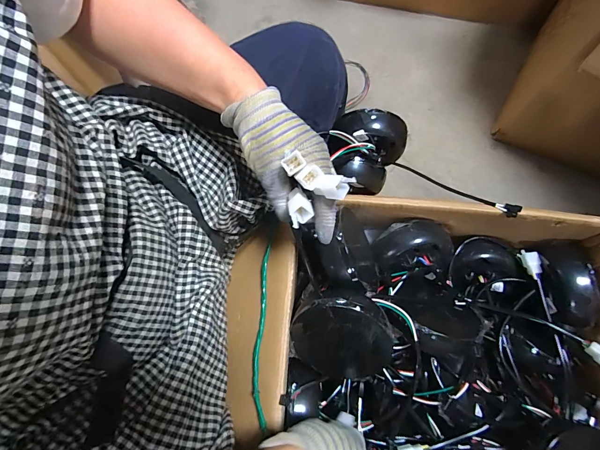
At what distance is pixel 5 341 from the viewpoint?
17.2 cm

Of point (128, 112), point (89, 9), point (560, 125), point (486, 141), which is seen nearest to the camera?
point (89, 9)

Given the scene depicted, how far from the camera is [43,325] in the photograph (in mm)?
192

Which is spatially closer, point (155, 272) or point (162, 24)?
point (162, 24)

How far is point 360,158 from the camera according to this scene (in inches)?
18.43

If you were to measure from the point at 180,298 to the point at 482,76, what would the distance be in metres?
0.97

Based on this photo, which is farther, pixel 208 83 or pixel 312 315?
pixel 312 315

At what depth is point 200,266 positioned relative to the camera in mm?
377

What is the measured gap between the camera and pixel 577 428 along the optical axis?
0.38 metres

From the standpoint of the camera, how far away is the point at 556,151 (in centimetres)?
80.1

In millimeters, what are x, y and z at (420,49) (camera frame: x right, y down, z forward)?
(330, -479, 904)

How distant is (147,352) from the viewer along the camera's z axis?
1.100 feet

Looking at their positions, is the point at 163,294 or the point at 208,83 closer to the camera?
the point at 208,83

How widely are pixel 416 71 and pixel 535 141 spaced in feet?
1.13

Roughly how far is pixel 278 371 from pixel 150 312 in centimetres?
14.9

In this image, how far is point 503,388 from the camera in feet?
1.58

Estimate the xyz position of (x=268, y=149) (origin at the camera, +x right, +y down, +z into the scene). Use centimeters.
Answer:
(-2.7, -6.6, 29.0)

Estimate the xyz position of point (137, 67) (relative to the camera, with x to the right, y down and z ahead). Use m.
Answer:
(-0.152, -0.148, 0.311)

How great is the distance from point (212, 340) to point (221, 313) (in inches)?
1.53

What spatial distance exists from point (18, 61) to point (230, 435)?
349 mm

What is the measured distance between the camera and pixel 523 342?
0.44 m

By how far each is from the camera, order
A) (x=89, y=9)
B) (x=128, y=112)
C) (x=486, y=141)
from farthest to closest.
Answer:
(x=486, y=141) > (x=128, y=112) > (x=89, y=9)

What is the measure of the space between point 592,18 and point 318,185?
0.66 m
